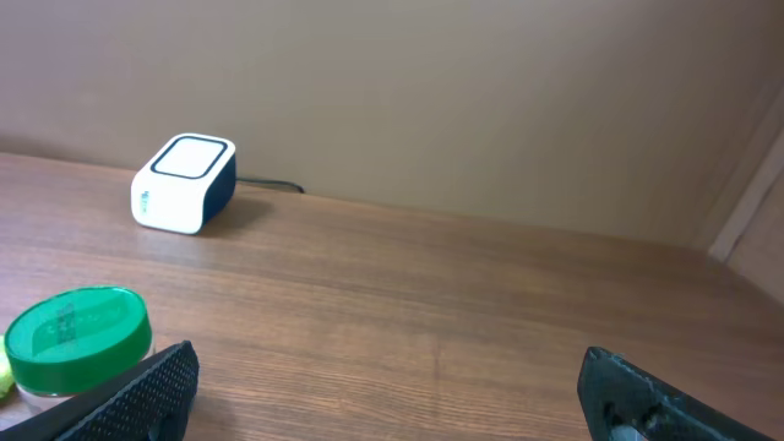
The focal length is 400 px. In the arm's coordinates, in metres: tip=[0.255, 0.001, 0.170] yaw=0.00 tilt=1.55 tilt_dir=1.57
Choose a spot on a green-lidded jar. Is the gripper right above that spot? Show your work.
Green-lidded jar: pixel (80, 337)
Where the gripper would land: below the picture
Error right in the picture ≈ -0.154 m
Error up in the picture ≈ 0.092 m
Picture right, in the arm's axes = (cos(yaw), sin(yaw)) = (cos(0.00), sin(0.00)) = (1.000, 0.000)
Picture up, in the arm's axes = (-sin(yaw), cos(yaw)) = (0.000, 1.000)
Move = error right · picture right + error up · picture up = -0.154 · (1.000, 0.000) + 0.092 · (0.000, 1.000) = (-0.154, 0.092) m
Goal = tip + move = (0.255, 0.001) + (-0.154, 0.092) = (0.101, 0.093) m
Length of the move = √((-0.154)² + 0.092²) = 0.179 m
Lined up (within 0.02 m)? 0.179 ≥ 0.02, so no
